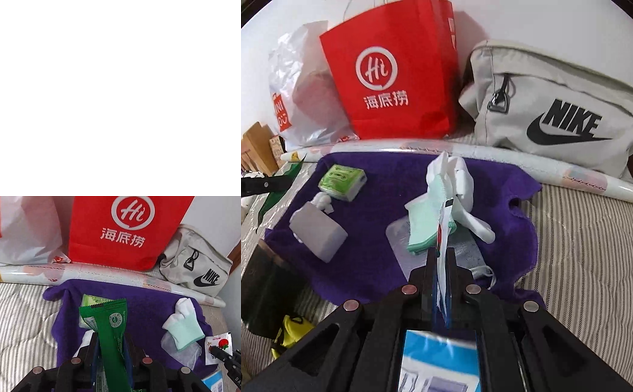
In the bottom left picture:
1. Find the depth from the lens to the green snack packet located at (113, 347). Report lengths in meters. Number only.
0.109
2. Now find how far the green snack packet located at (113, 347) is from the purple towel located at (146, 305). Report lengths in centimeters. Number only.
17.4
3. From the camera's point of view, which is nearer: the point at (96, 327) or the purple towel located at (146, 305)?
point at (96, 327)
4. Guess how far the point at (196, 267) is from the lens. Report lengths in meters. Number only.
0.316
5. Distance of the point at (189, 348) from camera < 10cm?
No.
